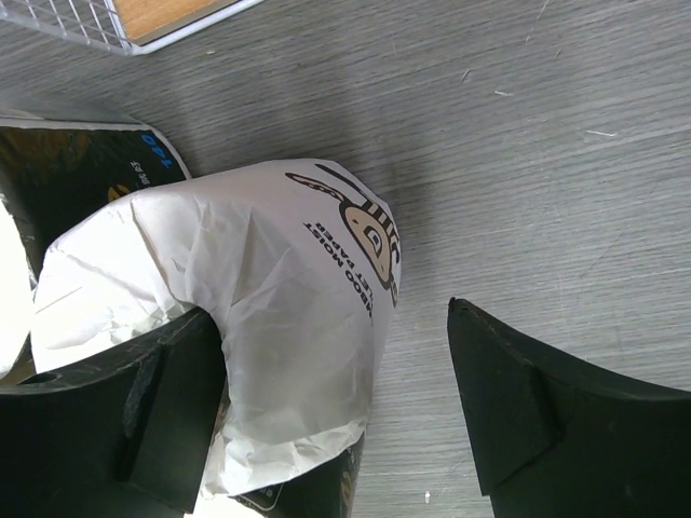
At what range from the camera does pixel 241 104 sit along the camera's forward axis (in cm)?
21.3

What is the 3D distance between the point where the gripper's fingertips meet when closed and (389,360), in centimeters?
9.9

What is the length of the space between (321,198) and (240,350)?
59 mm

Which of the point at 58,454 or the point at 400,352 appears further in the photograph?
the point at 400,352

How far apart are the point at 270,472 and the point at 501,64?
187 mm

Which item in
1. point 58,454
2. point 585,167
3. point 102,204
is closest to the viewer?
point 58,454

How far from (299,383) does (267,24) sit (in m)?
0.172

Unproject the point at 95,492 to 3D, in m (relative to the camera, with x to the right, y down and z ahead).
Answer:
(-0.044, 0.041, 0.072)

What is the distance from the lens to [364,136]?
20.6cm

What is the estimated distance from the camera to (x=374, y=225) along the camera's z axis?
162mm

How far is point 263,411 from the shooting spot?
0.370 feet

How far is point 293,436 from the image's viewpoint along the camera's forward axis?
0.374 feet

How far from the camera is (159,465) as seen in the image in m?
0.092

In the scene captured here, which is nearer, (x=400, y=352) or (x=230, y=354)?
(x=230, y=354)

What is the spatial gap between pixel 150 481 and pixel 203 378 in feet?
0.107

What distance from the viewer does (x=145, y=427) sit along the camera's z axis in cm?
8.5

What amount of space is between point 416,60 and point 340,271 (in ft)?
0.409

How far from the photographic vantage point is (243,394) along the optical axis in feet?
0.369

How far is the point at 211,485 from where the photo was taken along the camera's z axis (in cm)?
12.9

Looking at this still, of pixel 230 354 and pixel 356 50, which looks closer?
pixel 230 354

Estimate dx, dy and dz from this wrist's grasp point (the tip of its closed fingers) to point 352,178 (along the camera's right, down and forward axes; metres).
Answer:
(0.005, -0.055, 0.045)

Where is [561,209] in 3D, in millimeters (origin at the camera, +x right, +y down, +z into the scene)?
(102, -23, 199)

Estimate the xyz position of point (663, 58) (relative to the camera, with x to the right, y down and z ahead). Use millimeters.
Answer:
(133, -84, 176)

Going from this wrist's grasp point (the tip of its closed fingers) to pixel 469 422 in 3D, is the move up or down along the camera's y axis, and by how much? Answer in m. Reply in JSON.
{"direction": "down", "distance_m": 0.031}

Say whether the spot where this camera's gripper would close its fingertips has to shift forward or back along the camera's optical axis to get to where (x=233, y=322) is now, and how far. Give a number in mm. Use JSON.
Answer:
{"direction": "back", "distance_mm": 38}

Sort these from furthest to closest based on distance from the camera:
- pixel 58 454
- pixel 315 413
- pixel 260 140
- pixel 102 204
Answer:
pixel 260 140
pixel 102 204
pixel 315 413
pixel 58 454
